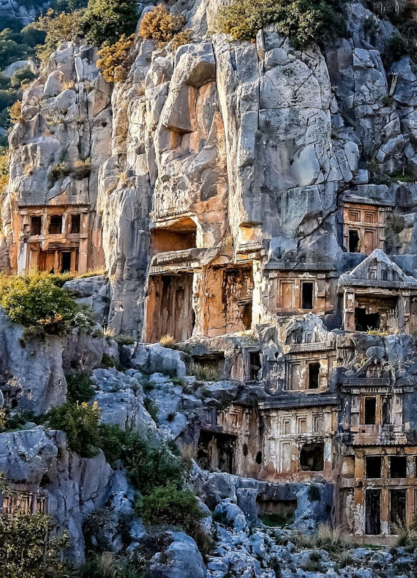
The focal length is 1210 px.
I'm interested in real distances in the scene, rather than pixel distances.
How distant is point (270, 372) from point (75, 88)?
25.9 meters

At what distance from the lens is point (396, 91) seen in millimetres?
63562

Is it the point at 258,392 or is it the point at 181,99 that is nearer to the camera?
the point at 258,392

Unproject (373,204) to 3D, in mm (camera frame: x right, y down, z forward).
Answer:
(8028, -4102, 58844)

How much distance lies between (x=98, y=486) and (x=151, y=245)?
2589cm

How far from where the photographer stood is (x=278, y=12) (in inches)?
2366

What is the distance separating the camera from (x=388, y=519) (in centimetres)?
4809

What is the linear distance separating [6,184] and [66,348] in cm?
3046

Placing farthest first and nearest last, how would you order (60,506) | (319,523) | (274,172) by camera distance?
(274,172) > (319,523) > (60,506)

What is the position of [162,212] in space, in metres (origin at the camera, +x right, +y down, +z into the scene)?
(-2.31, -3.90, 61.22)

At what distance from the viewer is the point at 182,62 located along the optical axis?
61438 mm

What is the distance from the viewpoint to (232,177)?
58.2 meters

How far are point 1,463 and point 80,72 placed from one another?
40.8m

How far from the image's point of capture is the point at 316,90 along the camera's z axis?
5881cm

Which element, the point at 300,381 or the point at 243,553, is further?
the point at 300,381

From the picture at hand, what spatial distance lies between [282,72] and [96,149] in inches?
571

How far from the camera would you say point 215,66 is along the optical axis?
60188 millimetres

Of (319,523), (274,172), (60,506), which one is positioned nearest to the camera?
(60,506)

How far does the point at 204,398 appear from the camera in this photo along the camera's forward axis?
4966 centimetres

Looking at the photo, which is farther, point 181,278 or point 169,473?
point 181,278

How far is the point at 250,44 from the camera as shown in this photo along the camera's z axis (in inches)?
2354

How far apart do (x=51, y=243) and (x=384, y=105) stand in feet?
64.8

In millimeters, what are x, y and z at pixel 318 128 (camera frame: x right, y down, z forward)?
(5287, -7725, 57969)
